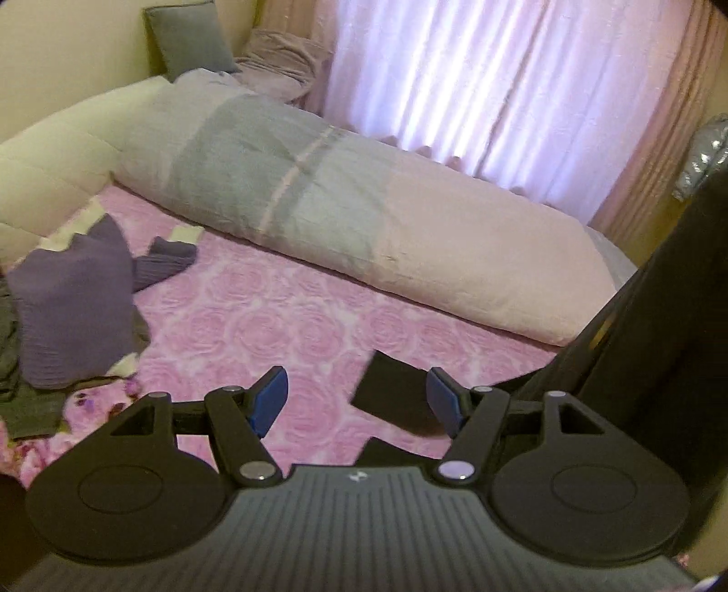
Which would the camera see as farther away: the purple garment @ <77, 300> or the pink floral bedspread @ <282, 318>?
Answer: pink floral bedspread
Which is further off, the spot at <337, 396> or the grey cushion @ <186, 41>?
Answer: grey cushion @ <186, 41>
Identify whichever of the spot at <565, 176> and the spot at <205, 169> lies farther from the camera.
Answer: spot at <565, 176>
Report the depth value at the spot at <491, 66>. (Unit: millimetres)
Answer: 1336
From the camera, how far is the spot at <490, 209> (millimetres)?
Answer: 1071
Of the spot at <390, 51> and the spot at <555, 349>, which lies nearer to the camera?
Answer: spot at <555, 349>
